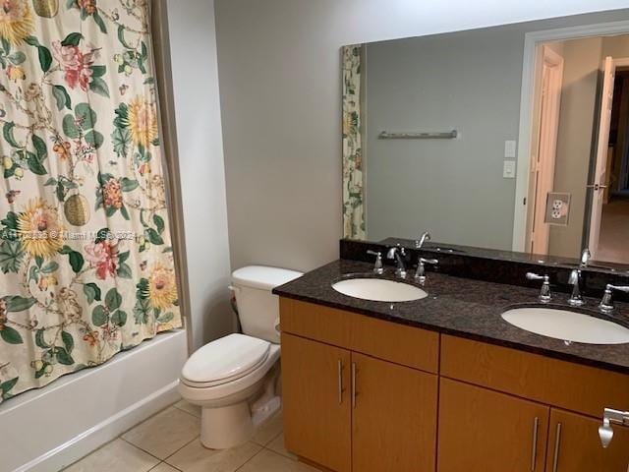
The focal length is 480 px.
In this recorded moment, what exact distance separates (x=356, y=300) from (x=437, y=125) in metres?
0.86

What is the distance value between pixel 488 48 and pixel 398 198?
73 centimetres

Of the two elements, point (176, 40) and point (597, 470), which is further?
point (176, 40)

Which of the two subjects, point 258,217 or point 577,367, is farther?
point 258,217

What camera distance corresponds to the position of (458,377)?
159cm

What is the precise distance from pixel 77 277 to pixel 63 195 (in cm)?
37

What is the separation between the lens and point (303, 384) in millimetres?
1983

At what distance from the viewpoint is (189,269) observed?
2654 mm

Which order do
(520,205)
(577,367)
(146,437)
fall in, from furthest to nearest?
(146,437)
(520,205)
(577,367)

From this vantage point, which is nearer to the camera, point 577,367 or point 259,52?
point 577,367

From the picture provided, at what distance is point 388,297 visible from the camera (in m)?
2.09

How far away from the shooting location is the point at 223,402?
2166 millimetres

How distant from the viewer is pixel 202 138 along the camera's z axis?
2646 mm

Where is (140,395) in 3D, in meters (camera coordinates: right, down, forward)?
(-0.91, 0.83, 2.50)

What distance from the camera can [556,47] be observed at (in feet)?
5.91

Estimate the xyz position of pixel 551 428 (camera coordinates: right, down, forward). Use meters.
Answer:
(0.71, 0.57, 1.44)

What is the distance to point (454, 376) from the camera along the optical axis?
1.60 m

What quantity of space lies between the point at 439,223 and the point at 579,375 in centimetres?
94

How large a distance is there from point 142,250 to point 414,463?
159 centimetres

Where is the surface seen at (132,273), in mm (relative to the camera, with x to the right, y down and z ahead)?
(-901, 187, 2379)

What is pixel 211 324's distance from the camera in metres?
2.85

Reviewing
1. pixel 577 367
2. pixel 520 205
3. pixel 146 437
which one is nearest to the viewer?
pixel 577 367

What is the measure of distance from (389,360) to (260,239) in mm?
1253
